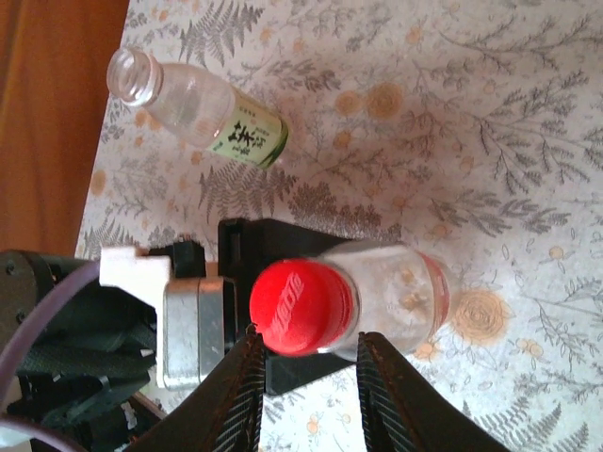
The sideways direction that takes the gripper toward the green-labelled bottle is left.
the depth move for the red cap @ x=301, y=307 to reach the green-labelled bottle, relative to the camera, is farther
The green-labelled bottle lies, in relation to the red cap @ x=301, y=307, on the left side of it in the image.
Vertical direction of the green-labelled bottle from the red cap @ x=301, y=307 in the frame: up
